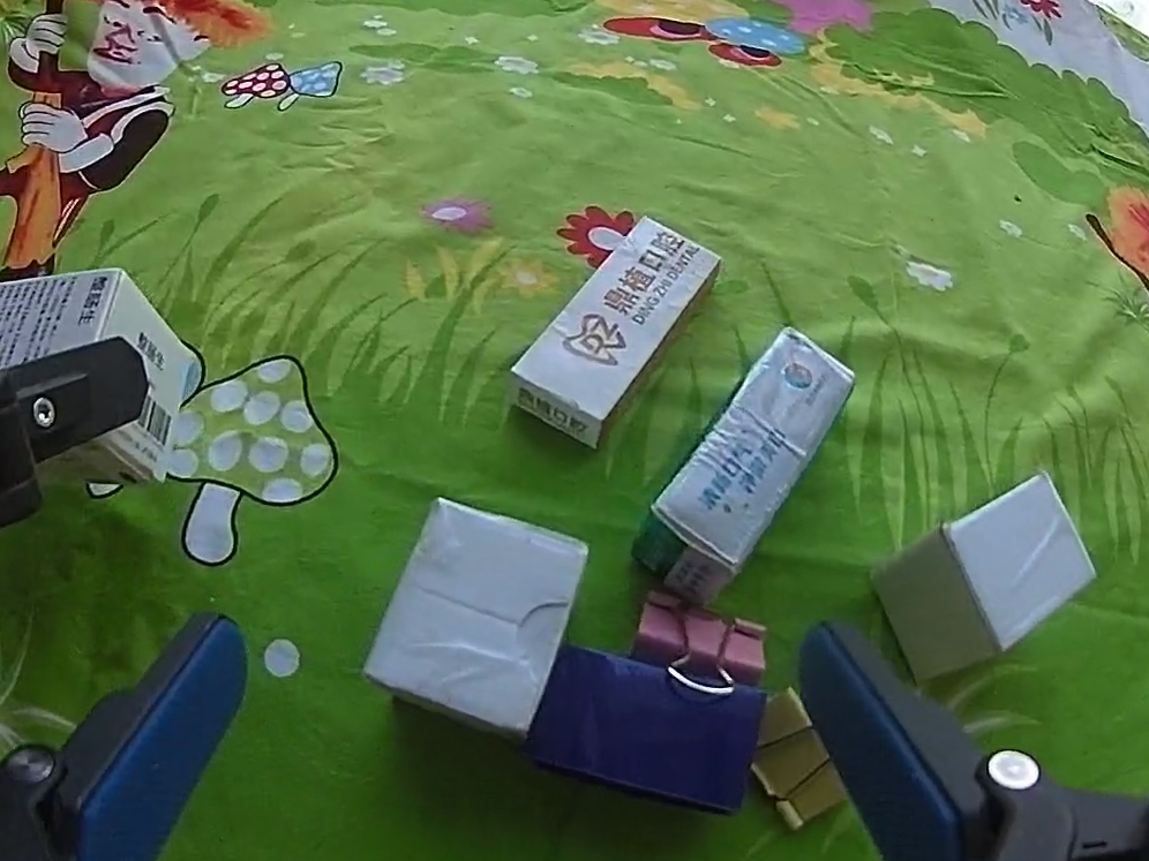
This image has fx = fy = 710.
To crop away whatever lies beyond the grey-white cube at (981, 580), on the side opposite the yellow clip at (790, 764), which edge of the image would you trim, left or right? Answer: Right.
Which side of the image centre is crowded by the teal carton at (750, 465), right or left? Answer: Right.
